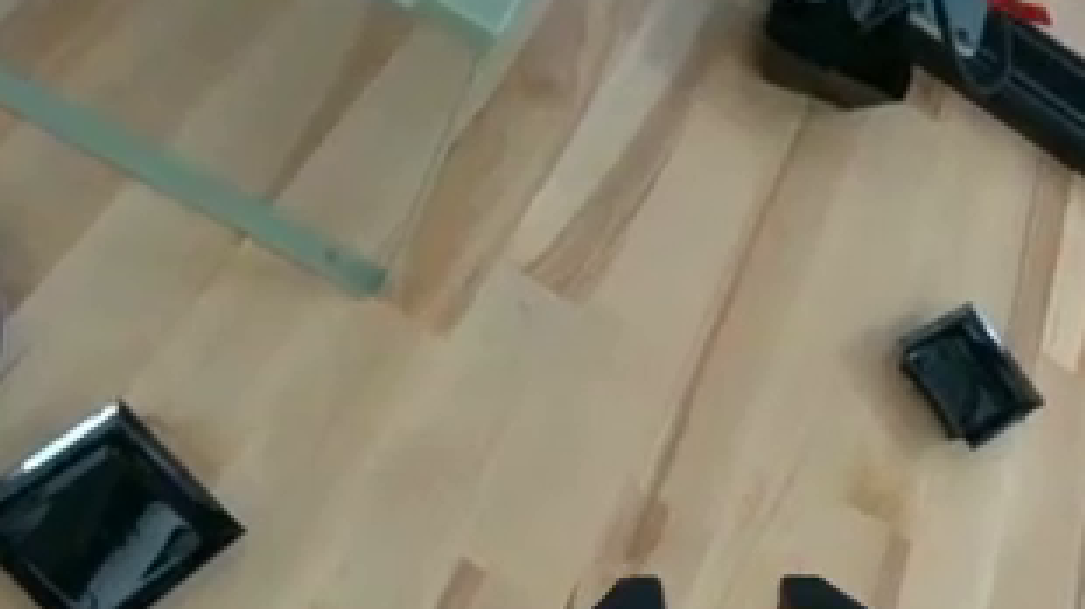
check: width of the square black mini plate at (96, 523) < 10cm?
1: No
2: Yes
-> 2: Yes
From where this photo was taken, how far away is the square black mini plate at (96, 523)?
1: 16.9cm
2: 36.1cm
3: 8.0cm
-> 2: 36.1cm
